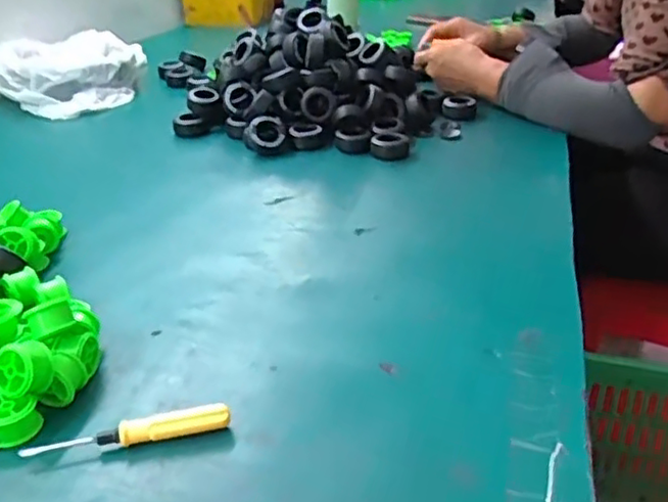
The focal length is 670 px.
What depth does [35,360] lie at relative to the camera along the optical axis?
0.433 m

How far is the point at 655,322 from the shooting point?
3.435 feet

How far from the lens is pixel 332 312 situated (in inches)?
21.77

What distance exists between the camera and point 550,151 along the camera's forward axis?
2.737 feet

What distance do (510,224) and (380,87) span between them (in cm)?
33.5

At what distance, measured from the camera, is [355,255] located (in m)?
0.632

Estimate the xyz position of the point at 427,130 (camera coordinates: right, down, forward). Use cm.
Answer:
(13.1, -16.9, 93.3)

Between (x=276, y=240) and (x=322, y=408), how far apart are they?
0.241 meters

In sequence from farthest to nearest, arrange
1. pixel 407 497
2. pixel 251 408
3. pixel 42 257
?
pixel 42 257, pixel 251 408, pixel 407 497

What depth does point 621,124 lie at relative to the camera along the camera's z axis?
0.851 metres

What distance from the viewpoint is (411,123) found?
36.52 inches

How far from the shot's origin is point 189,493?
391 mm

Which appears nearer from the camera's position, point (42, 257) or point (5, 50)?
point (42, 257)

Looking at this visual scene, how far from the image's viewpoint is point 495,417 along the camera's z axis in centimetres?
43.6

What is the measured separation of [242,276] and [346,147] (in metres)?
0.327

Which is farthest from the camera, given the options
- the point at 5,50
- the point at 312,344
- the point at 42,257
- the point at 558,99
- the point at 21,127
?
the point at 5,50

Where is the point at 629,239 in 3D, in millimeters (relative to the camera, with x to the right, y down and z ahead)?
(440, -17, 985)

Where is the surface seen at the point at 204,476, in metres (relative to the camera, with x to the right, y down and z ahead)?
(-0.077, 0.135, 0.402)

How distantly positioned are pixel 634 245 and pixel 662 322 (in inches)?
6.03

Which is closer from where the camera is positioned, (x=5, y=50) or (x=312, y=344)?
(x=312, y=344)

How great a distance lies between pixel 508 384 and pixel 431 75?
28.03 inches

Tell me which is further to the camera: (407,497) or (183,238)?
(183,238)

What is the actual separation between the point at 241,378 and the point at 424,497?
162 mm
